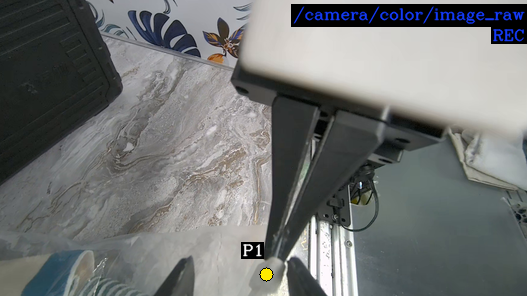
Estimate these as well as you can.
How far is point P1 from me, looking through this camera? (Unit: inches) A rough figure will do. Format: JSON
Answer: {"result_in": 4}
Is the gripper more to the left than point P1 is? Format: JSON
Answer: {"result": true}
